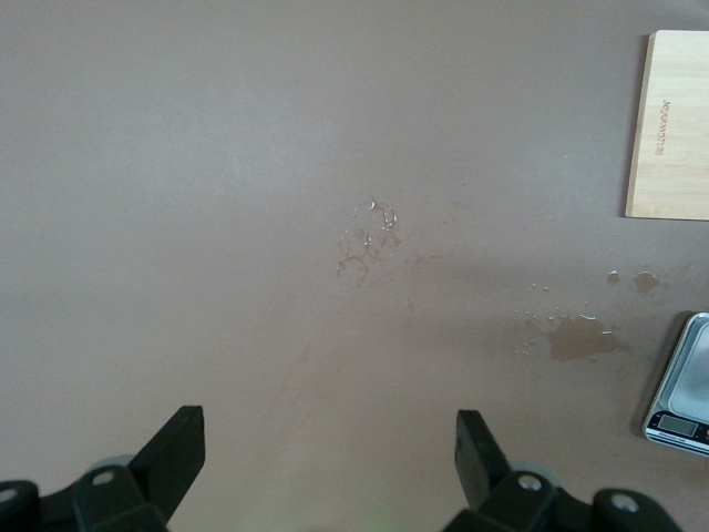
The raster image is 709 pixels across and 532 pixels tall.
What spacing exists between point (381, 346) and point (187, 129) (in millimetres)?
413

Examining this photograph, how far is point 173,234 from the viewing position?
61.6 centimetres

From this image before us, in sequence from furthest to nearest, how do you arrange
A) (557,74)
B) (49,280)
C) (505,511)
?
1. (49,280)
2. (557,74)
3. (505,511)

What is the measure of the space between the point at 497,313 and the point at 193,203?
46.6cm

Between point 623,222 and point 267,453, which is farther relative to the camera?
point 267,453

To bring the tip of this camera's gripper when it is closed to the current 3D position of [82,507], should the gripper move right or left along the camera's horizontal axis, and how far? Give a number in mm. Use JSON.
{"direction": "left", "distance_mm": 52}

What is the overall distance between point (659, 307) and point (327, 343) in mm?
487

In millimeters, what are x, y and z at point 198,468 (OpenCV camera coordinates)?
(-56, 70, 151)

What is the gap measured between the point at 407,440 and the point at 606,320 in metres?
0.346

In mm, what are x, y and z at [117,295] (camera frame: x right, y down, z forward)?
(-356, 36, 633)

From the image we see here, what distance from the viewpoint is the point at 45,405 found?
66.3cm

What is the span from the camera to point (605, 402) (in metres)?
0.643

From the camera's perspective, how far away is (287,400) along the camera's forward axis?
653 mm

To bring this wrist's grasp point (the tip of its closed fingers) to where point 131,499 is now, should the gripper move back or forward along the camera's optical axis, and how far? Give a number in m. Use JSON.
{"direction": "back", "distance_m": 0.067}

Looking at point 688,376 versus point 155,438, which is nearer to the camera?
point 155,438

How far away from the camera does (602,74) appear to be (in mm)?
571

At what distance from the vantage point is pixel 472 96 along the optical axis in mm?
579

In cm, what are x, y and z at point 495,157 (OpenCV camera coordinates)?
(19.0, -15.6, 59.1)

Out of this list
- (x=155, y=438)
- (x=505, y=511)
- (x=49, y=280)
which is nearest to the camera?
(x=505, y=511)

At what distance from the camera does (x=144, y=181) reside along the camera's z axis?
0.606 m

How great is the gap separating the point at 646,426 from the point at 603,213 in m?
0.323

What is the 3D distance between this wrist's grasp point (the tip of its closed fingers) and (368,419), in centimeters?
51.8

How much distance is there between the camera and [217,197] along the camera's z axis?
1.992ft

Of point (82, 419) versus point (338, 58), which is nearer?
point (338, 58)

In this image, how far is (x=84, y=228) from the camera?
61.8 centimetres

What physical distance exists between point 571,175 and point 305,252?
1.269 feet

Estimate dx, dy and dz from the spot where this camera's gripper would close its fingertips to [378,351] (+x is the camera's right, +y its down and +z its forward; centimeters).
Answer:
(4.1, 5.8, 47.4)
